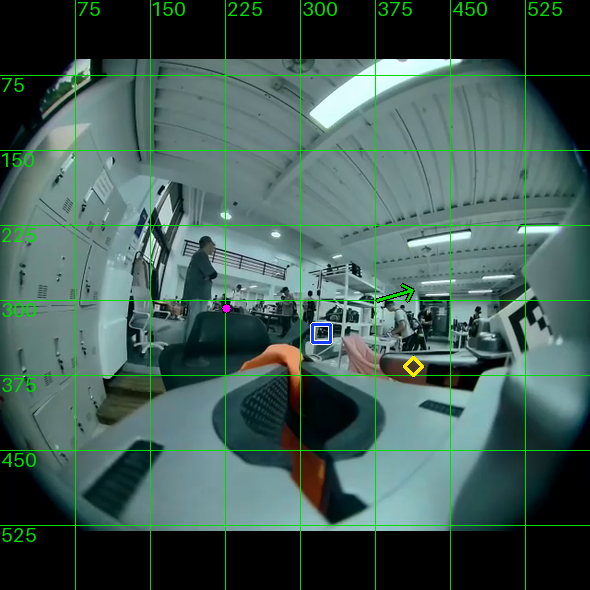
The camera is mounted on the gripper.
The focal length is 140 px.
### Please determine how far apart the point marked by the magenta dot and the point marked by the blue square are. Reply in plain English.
Estimated: 3.3 meters.

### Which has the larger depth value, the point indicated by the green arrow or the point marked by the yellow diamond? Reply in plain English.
The point indicated by the green arrow is deeper.

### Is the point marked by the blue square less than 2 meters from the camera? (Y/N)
N

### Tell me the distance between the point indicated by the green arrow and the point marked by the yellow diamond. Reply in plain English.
Looks like 6.1 meters.

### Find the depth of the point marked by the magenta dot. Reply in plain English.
Looks like 3.8 meters.

